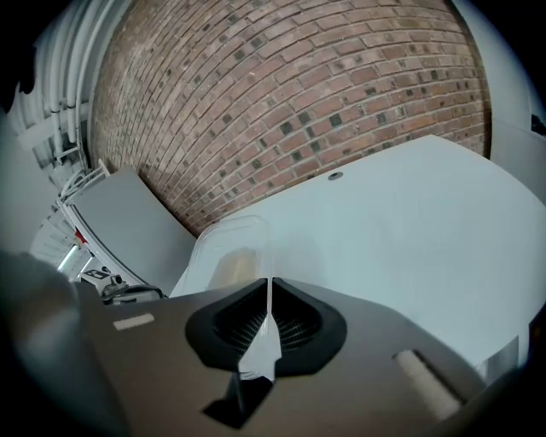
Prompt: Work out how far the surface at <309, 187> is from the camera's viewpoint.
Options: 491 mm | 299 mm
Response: 491 mm

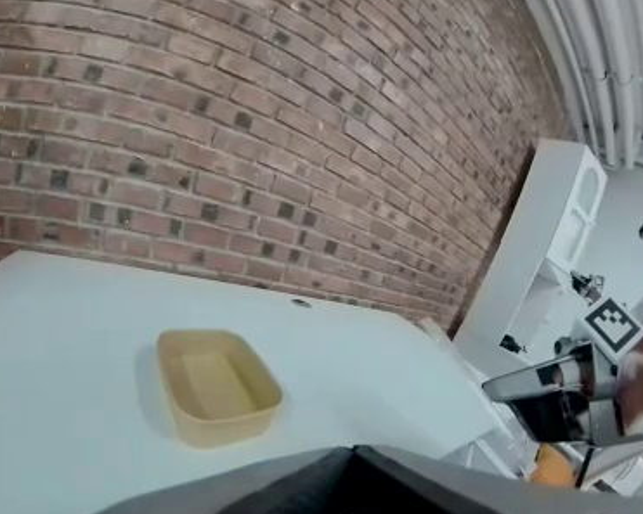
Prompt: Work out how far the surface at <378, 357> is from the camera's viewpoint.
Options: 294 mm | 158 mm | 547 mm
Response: 547 mm

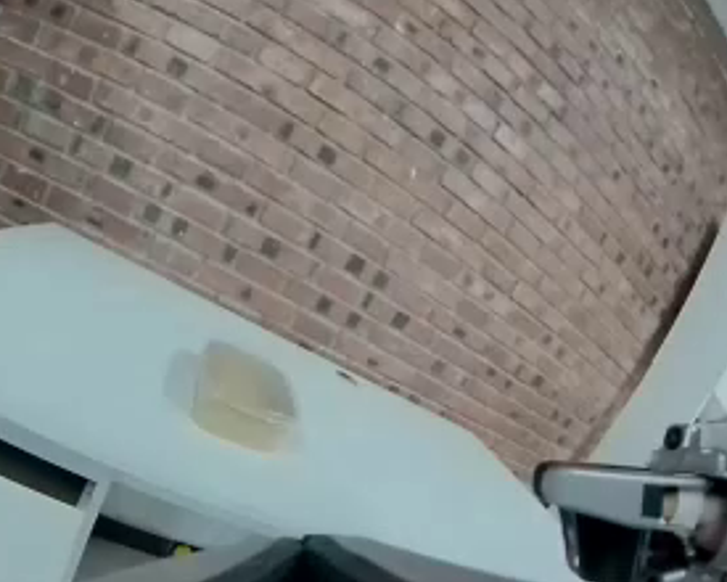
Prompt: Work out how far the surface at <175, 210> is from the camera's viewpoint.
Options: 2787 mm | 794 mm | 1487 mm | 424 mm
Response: 794 mm

